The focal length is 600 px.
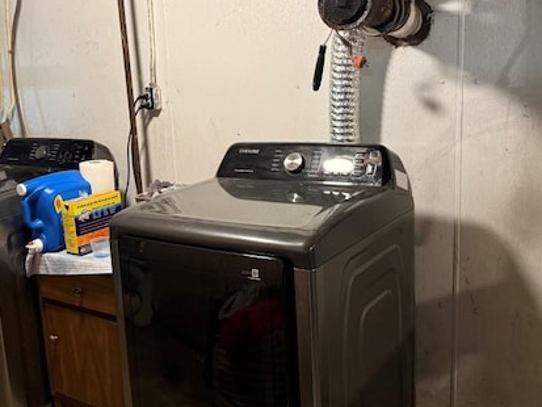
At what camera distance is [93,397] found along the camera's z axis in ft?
7.13

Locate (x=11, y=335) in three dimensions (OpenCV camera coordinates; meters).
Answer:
(-0.97, 0.49, 2.16)

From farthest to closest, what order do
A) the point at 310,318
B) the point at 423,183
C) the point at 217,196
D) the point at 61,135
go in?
the point at 61,135 > the point at 423,183 > the point at 217,196 > the point at 310,318

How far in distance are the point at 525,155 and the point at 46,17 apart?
219cm

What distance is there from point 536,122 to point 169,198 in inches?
44.9

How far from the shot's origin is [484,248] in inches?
81.2

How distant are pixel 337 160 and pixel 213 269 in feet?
2.01

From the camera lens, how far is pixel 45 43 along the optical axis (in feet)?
9.32

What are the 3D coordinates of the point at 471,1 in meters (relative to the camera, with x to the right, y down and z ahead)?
(0.62, -0.63, 1.93)

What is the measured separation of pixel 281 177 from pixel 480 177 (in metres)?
0.65

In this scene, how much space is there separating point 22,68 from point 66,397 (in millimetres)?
1659

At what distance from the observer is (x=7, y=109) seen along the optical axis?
121 inches

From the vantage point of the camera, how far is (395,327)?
6.13ft

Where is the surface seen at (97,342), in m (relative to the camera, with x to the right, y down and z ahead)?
(-0.62, 0.50, 2.12)

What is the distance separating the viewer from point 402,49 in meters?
2.06

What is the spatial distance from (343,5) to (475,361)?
132 centimetres

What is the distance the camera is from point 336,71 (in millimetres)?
1935

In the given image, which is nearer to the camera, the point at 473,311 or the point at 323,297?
the point at 323,297

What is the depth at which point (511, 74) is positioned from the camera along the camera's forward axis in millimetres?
1921

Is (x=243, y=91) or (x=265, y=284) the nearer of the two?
(x=265, y=284)

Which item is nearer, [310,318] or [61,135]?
[310,318]

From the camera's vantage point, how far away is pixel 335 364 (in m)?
1.50

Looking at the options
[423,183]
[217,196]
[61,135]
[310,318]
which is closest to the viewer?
[310,318]
